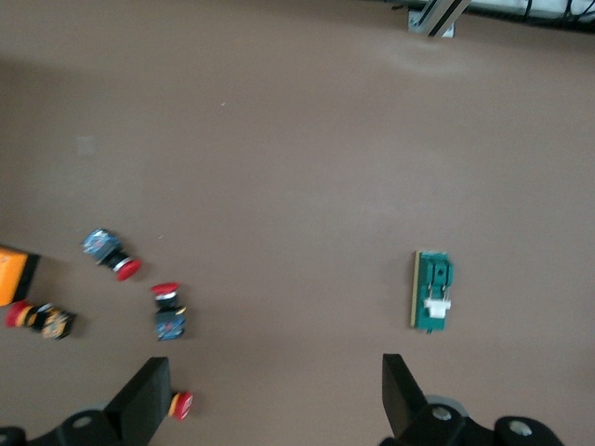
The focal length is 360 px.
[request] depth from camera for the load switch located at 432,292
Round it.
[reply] 54 cm
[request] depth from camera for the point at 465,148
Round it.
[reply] 59 cm
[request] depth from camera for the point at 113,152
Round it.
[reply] 54 cm
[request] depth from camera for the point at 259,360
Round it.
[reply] 55 cm
